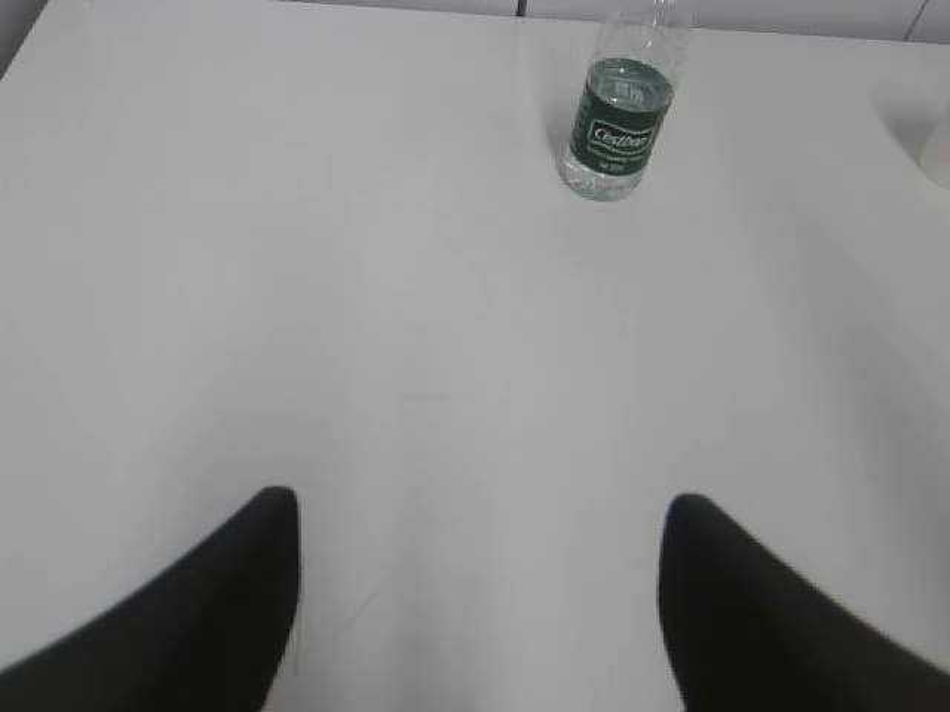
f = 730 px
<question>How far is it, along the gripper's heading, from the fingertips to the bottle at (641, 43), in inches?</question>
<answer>The bottle at (641, 43): 15 inches.</answer>
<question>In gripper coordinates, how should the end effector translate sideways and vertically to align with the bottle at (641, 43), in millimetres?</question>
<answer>It's 96 millimetres right and 76 millimetres up in the gripper's frame.</answer>
